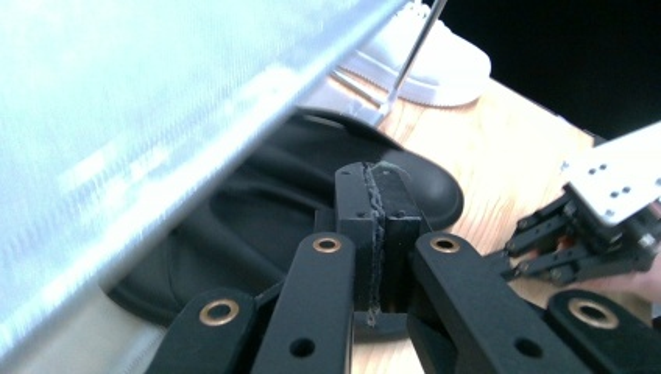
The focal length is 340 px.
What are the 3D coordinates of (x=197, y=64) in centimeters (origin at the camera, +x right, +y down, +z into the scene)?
(-5.7, -5.2, 14.4)

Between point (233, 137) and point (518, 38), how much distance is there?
0.723 metres

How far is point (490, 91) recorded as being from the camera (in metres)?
0.504

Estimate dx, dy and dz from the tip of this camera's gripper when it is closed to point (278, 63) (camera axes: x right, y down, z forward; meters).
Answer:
(-0.033, -0.057, 0.039)

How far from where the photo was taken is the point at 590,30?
591 mm

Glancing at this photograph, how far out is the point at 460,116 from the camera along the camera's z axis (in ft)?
1.508

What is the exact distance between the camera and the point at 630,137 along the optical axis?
0.737 feet

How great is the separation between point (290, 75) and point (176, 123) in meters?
0.050

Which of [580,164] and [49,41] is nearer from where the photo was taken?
[49,41]

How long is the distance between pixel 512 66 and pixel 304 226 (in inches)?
24.84

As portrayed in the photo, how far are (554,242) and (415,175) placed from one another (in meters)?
0.130

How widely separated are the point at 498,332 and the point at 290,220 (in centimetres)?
24.1

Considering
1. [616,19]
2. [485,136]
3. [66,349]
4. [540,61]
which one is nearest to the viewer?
[66,349]

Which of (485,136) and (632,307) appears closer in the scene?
(632,307)

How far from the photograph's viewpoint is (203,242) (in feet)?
0.853

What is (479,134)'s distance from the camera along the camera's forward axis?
448mm

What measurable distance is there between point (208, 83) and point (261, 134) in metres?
0.033

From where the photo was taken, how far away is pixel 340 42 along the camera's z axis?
0.527ft

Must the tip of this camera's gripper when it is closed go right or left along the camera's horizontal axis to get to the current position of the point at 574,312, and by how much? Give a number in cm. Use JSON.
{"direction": "right", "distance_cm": 3.0}

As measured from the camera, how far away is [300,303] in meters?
0.058

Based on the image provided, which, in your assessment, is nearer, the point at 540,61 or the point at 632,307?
the point at 632,307

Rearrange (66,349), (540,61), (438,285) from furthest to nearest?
(540,61)
(66,349)
(438,285)

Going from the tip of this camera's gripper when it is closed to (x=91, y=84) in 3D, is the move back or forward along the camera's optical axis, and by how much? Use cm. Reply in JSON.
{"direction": "forward", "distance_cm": 1.9}

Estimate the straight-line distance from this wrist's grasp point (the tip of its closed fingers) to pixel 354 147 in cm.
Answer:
23.9

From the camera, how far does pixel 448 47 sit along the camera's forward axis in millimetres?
432

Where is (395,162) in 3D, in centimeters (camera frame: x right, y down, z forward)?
(6.4, -2.4, 33.5)

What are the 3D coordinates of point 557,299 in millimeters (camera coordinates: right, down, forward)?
(39, 19, 57)
